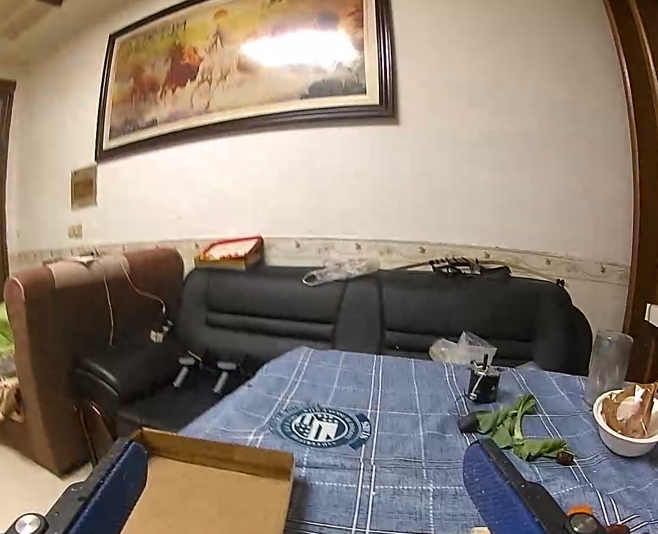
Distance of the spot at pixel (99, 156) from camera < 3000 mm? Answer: Yes.
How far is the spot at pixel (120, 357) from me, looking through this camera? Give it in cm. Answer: The depth of the spot at pixel (120, 357) is 139.5 cm.
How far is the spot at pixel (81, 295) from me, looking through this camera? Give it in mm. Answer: Along the camera's viewing axis, the spot at pixel (81, 295) is 1347 mm out.
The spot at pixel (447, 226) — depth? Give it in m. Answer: The range from the camera to the spot at pixel (447, 226) is 1.674 m.
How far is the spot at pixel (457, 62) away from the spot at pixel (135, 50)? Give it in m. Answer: The direct distance between the spot at pixel (457, 62) and the spot at pixel (135, 50) works out to 1.977 m.
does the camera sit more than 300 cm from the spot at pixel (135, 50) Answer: No.
